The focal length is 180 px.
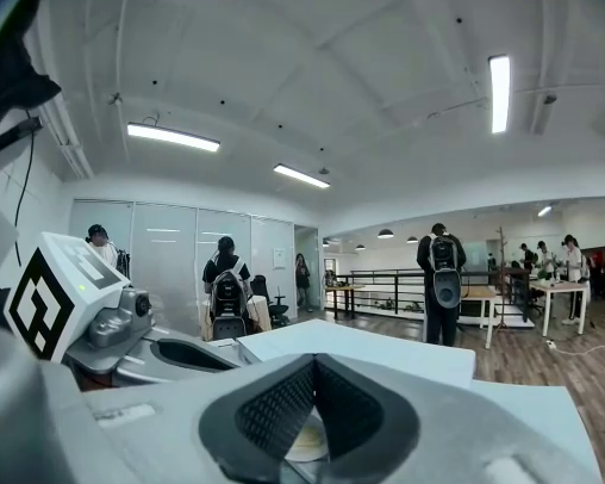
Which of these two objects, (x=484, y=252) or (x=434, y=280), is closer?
(x=434, y=280)

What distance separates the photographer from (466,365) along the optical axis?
17.6 cm

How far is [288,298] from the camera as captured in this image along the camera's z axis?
4.015 m

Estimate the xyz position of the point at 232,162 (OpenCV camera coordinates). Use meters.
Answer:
(-1.489, -1.705, 3.653)

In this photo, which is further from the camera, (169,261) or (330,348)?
(169,261)

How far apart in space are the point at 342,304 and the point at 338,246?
1.714 metres

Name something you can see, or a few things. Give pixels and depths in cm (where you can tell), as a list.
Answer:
- plate [307, 440]
- backpack [444, 279]: 165.3 cm

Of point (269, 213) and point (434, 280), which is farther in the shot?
point (269, 213)

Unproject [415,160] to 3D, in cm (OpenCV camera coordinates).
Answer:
(227.2, -174.1, 320.2)

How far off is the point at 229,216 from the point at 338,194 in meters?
2.745

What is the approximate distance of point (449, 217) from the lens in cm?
299.9

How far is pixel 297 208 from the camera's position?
181.72 inches

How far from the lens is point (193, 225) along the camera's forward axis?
10.120ft

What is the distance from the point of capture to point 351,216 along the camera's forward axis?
4.332 metres

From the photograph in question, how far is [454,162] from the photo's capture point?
2.635 meters

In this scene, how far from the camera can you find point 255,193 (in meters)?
3.980

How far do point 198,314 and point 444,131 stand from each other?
543.8 centimetres

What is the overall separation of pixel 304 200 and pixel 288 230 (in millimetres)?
1005
